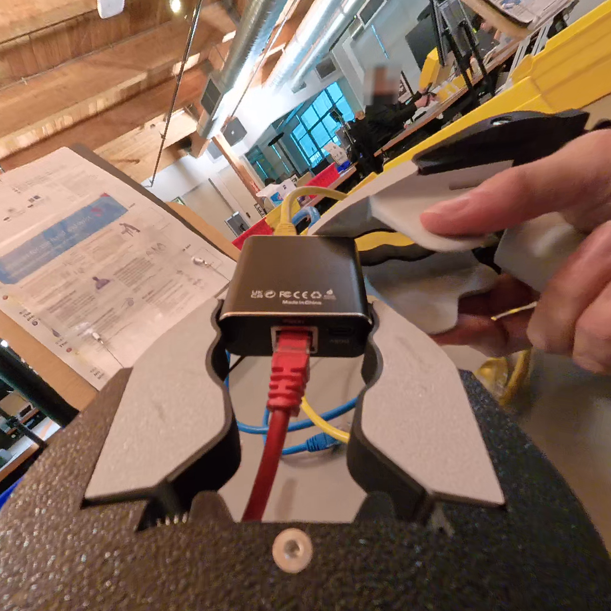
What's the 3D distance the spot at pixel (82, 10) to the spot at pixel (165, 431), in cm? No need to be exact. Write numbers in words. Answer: Four hundred twenty-two centimetres
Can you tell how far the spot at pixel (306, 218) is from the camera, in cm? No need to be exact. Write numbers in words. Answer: One hundred twenty-two centimetres
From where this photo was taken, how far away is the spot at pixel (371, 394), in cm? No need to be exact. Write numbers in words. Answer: Eight centimetres
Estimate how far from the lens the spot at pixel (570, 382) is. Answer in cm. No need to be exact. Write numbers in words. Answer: Eighteen centimetres
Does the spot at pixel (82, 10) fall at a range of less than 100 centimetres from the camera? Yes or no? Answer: No
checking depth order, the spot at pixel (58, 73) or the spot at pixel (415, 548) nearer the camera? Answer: The spot at pixel (415, 548)
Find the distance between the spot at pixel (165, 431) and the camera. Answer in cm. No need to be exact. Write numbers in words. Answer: Seven centimetres
